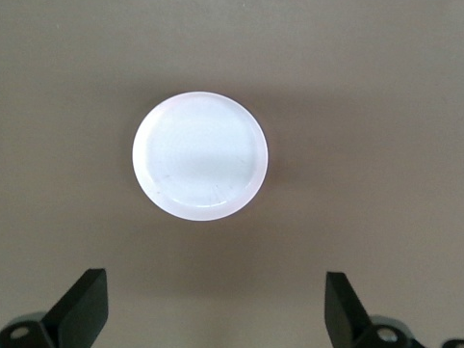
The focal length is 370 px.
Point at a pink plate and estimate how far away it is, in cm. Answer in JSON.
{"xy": [200, 154], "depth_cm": 52.6}
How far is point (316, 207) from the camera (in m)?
0.558
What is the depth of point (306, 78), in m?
0.509
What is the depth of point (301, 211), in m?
0.559
